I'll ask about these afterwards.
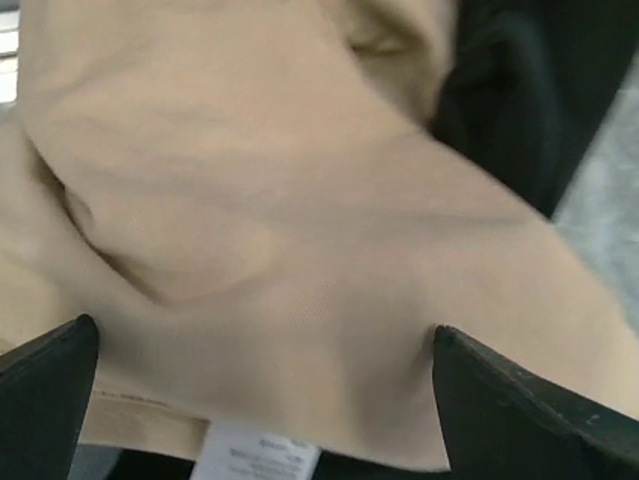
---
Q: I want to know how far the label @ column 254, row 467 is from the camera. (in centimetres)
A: 16.1 cm
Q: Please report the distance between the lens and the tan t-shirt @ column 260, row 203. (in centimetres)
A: 16.1 cm
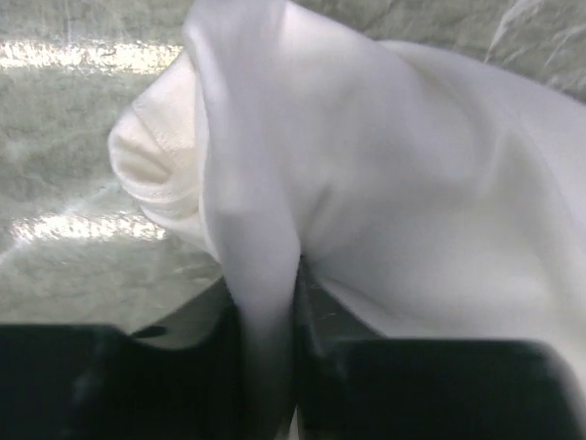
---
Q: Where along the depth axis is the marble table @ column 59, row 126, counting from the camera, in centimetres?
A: 12.9 cm
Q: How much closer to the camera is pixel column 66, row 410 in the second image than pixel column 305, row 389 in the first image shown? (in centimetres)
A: 11.8 cm
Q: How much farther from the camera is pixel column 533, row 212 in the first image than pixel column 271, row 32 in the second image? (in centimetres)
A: 4.1 cm
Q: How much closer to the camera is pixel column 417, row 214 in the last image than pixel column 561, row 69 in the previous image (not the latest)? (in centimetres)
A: 7.4 cm
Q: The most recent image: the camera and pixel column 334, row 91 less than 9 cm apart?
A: No
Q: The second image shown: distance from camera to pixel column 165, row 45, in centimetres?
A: 12.6 cm
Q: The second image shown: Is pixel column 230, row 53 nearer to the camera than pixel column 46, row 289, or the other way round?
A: Pixel column 230, row 53
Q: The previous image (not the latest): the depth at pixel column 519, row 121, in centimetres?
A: 16.4 cm
